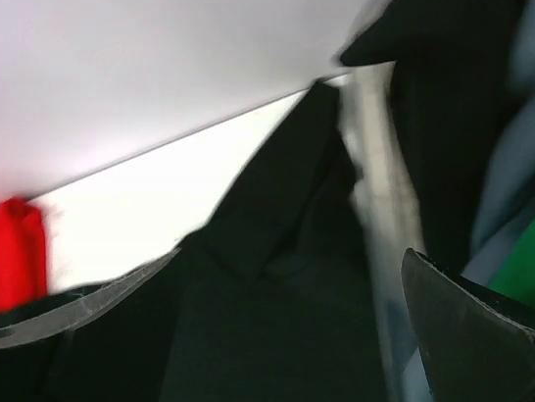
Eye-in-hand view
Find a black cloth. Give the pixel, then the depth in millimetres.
(271, 365), 319 mm
